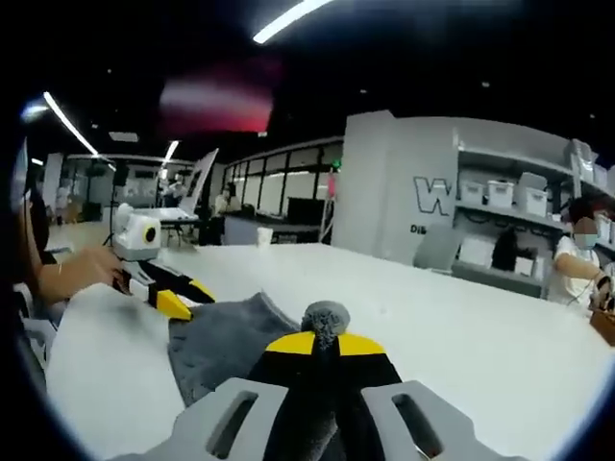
the towel located at (231, 342) camera distance (cm) = 18
spatial distance the towel located at (231, 342) to the point at (395, 151) (cm) = 304
the point at (205, 335) depth (from camera) (cm) = 17
the point at (277, 189) z-depth (cm) = 482
the point at (251, 173) depth from viewpoint (cm) = 548
the point at (233, 230) behind the point at (372, 291) (depth) (cm) = 200
